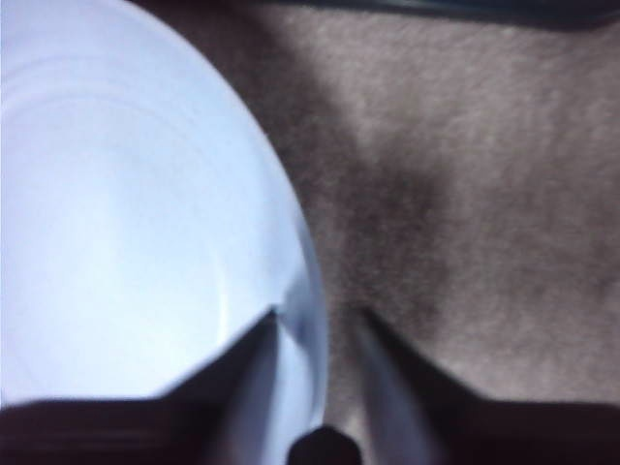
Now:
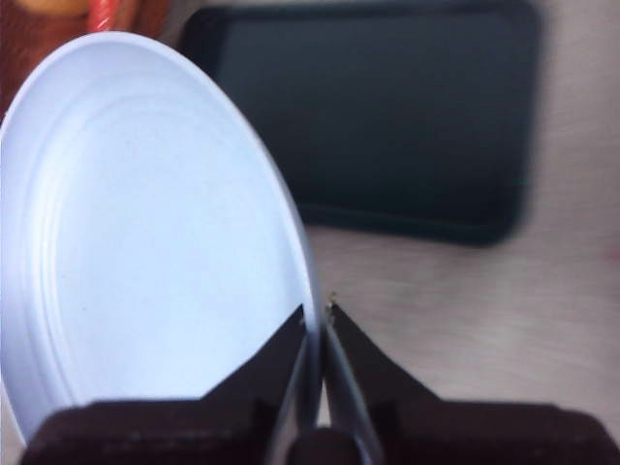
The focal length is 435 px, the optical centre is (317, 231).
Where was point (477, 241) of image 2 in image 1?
[561, 15]
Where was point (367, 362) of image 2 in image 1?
on the gripper
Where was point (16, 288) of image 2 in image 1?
out of view
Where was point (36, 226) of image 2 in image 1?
out of view
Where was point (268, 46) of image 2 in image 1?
out of view
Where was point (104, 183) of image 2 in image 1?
out of view
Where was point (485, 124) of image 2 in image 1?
out of view
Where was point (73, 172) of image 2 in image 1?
out of view
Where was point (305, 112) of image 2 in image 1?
out of view
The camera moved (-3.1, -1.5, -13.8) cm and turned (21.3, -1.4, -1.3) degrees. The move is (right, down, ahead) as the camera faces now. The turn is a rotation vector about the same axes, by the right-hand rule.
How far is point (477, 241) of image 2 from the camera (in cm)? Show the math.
Same point in image 1: (561, 15)
Lens distortion: small
Corrected for the turn = (561, 15) rotated by (-21.3, 1.4, 1.3) degrees = (553, 196)
Disparity in x = 553 - 477 = 76 px
Pixels from centre = 553 - 317 = 236 px
Depth = (focal length * move right - pixels from centre * move ahead) / disparity = (435 * (-3.1) - 236 * (-13.8)) / 76 = (-1348.5 - (-3256.8)) / 76 = 1908.3 / 76 = 25.1 cm
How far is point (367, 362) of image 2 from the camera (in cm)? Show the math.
Same point in image 1: it moves with the camera, so can't triangulate
Estimated depth ≈ 9.4 cm
